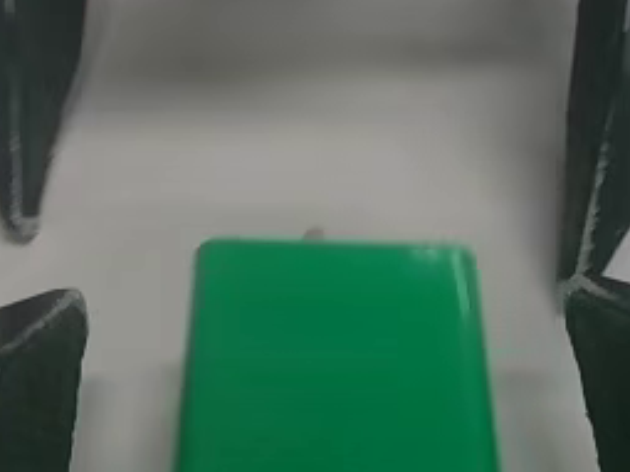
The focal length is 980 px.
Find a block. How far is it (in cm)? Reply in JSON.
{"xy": [334, 416], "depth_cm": 8.6}
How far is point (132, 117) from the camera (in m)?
0.14
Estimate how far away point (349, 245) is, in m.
0.10
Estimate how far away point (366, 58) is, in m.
0.15
